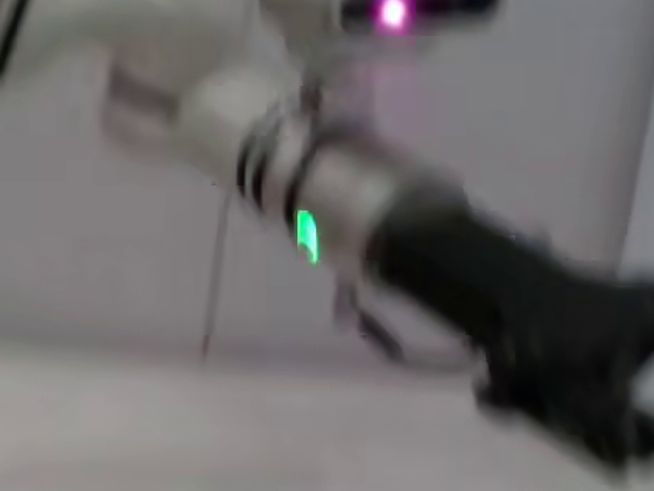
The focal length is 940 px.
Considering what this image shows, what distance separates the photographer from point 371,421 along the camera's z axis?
736mm

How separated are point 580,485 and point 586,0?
1.275ft

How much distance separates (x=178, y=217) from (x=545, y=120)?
0.32 m

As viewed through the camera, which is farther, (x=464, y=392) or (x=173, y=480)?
(x=464, y=392)

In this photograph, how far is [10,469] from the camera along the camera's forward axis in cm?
60.0

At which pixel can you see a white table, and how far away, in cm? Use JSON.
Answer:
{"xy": [103, 474], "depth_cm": 60.5}

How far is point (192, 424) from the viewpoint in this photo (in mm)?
687

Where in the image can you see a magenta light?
(394,10)

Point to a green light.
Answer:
(305, 234)

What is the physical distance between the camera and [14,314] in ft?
2.48

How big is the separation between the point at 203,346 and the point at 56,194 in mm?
170

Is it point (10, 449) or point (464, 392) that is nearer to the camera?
point (10, 449)

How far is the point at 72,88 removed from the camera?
0.72m

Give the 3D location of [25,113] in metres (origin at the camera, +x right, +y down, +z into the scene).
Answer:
(-0.223, -0.099, 0.715)

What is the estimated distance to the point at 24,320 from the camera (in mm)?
757

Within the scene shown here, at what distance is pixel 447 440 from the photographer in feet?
2.39

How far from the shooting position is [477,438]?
0.74 metres

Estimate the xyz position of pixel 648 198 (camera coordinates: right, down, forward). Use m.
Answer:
(0.261, -0.038, 0.754)

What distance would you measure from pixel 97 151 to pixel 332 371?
269 mm
